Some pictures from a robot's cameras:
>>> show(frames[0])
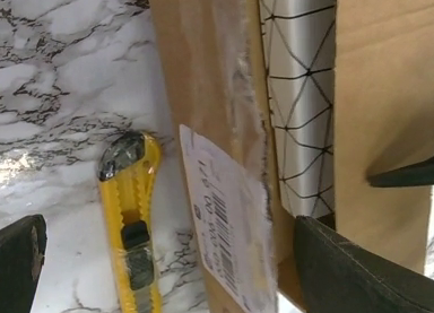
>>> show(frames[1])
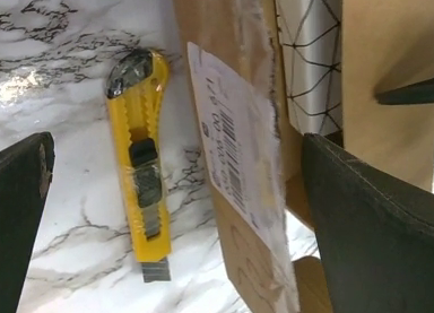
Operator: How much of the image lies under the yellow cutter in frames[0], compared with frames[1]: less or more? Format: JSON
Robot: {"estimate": "less"}
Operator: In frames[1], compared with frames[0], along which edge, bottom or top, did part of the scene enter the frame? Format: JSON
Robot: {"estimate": "bottom"}
